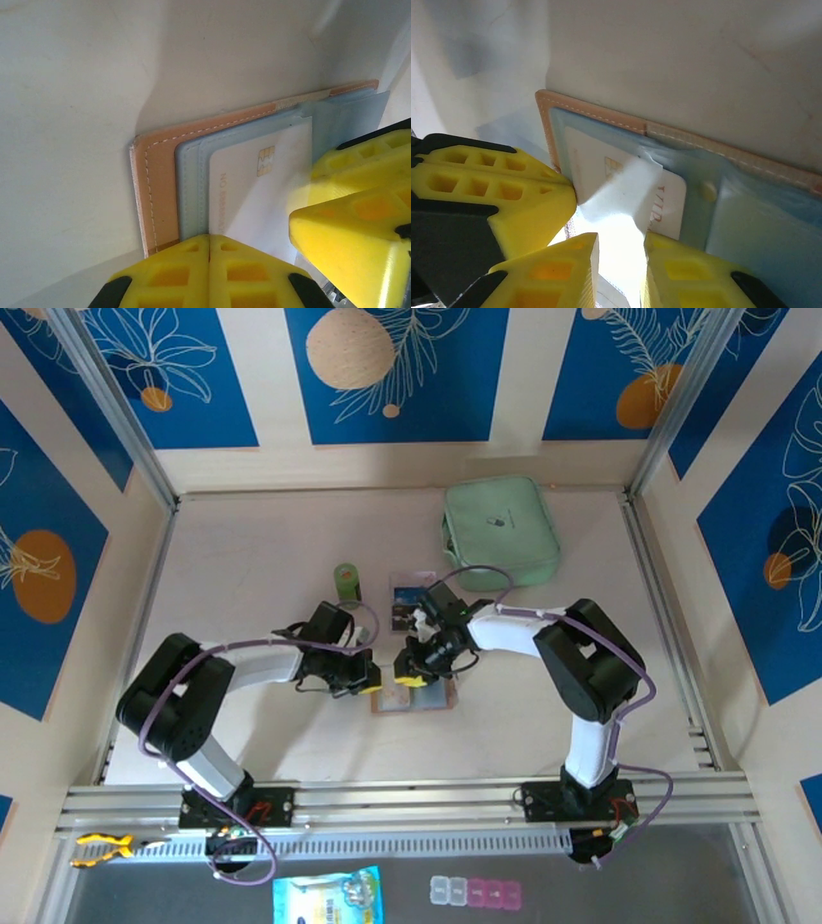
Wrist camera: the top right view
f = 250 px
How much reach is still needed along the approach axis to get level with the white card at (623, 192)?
0.008 metres.
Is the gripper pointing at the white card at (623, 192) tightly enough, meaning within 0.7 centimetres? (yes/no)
No.
